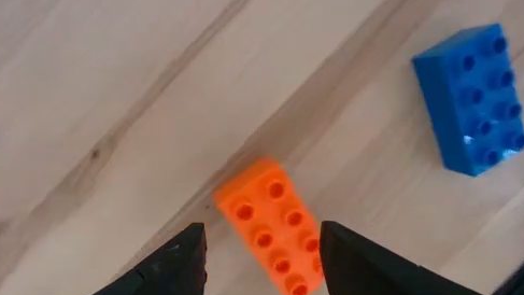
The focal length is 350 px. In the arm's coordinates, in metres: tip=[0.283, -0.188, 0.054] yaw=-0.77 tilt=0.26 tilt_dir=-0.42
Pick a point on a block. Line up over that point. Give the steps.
Block: at (465, 71)
Going straight down, the gripper lands at: (230, 198)
Error right in the picture: about 0.106 m
Error up in the picture: about 0.053 m
Picture right, in the arm's axes = (cos(yaw), sin(yaw)) = (cos(-0.77), sin(-0.77)) = (0.718, -0.696)
Picture up, in the arm's axes = (-sin(yaw), cos(yaw)) = (0.696, 0.718)
Move = error right * picture right + error up * picture up = 0.106 * (0.718, -0.696) + 0.053 * (0.696, 0.718) = (0.113, -0.036) m
Goal = tip + move = (0.283, -0.188) + (0.113, -0.036) = (0.396, -0.224) m
Length of the move = sqrt(0.113^2 + (-0.036)^2) = 0.119 m
Lined up to begin with (within 0.02 m)? 0.119 >= 0.02, so no
